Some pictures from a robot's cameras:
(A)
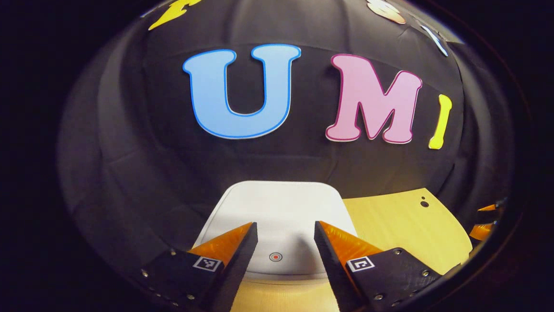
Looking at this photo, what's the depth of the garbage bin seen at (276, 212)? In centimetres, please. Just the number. 22.9
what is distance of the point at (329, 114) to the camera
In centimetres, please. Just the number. 40.8
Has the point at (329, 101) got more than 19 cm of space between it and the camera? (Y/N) Y
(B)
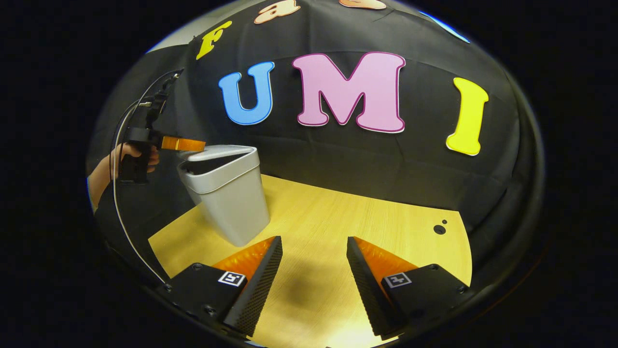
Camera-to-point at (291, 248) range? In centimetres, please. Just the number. 41.8
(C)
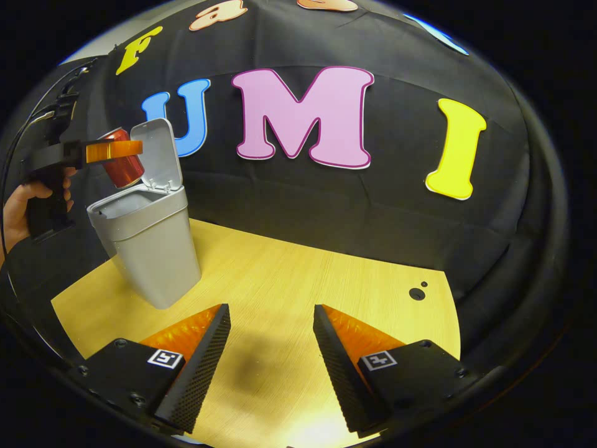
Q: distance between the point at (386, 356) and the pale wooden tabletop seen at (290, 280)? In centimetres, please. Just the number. 48.9
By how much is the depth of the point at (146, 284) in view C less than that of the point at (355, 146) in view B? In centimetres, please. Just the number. 19.3
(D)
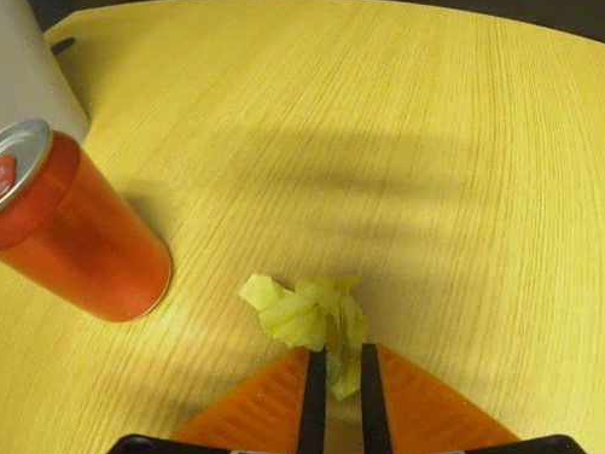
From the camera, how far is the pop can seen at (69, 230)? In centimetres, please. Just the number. 13.0
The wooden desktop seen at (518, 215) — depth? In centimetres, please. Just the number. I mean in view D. 20.6
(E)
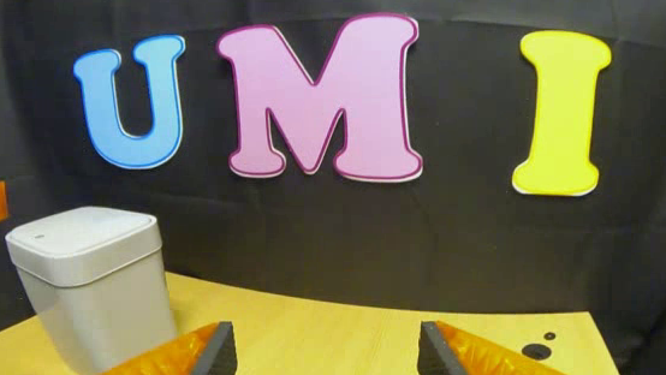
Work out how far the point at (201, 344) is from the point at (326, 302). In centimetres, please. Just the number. 72.3
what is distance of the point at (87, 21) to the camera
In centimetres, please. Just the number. 71.4
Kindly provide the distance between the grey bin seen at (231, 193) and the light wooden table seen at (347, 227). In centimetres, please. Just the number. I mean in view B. 38.5
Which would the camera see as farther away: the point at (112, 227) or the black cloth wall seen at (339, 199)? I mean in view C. black cloth wall seen at (339, 199)
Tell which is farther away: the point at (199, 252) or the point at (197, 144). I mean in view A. point at (197, 144)
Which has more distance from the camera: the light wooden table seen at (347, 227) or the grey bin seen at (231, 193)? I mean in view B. light wooden table
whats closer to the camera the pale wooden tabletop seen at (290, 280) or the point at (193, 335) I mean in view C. point at (193, 335)
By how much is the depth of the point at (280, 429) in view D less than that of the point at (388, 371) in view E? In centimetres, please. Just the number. 48.6
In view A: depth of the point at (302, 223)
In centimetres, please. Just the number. 20.4
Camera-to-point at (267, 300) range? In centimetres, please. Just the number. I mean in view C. 46.2
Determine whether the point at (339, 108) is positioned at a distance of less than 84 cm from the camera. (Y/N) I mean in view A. Y
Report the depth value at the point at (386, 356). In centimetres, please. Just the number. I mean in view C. 6.6
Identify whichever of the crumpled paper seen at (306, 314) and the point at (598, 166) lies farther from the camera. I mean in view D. point at (598, 166)
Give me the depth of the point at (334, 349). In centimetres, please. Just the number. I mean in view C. 8.8
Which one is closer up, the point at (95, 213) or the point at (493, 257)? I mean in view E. point at (95, 213)
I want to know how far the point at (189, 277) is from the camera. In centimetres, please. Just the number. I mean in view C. 45.3
